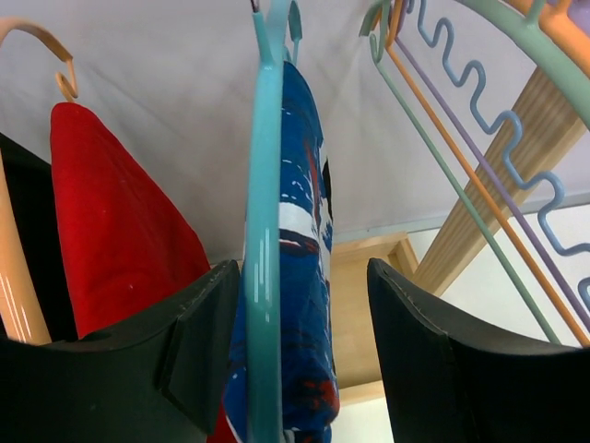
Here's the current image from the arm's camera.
* **the surface at (306, 428) distance from viewpoint:** 14.1 cm
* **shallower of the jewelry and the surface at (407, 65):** jewelry not visible
* **black garment position in the image:** (28, 232)
